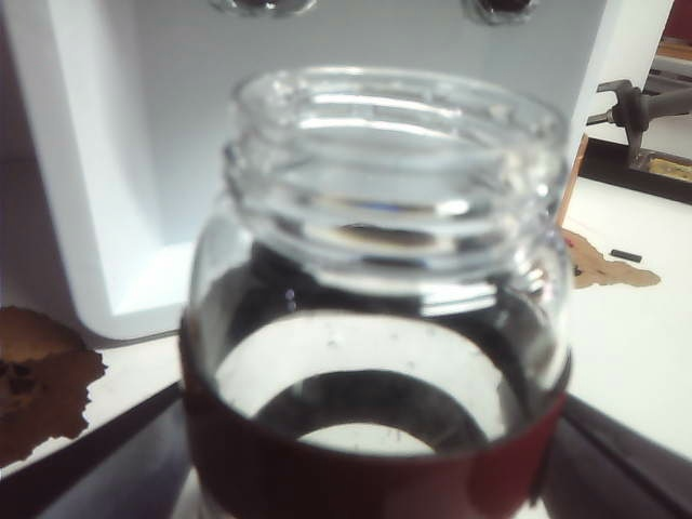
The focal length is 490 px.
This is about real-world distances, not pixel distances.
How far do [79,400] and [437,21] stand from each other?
0.725 ft

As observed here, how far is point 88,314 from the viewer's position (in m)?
0.204

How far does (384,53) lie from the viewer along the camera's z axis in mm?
212

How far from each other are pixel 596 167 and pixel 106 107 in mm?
395

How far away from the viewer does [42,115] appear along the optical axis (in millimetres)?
155

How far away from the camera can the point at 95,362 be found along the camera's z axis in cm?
22.6

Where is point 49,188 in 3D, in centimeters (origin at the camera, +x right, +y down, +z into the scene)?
(-10.4, -2.5, 16.8)

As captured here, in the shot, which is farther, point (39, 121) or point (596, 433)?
point (39, 121)

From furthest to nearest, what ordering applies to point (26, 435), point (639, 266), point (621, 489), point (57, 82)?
1. point (639, 266)
2. point (26, 435)
3. point (57, 82)
4. point (621, 489)

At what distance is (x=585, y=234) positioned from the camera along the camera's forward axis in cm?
35.2

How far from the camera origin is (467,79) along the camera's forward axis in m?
0.240

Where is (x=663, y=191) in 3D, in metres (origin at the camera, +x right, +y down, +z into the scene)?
(0.252, -0.057, 0.404)

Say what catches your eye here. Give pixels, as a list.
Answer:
- bottle (368, 325)

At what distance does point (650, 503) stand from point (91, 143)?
0.187 metres

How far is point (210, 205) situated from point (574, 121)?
0.622 ft

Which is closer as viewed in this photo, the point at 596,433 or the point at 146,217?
the point at 596,433

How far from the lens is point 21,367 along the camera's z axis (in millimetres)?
224

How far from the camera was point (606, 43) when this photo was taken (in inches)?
9.01
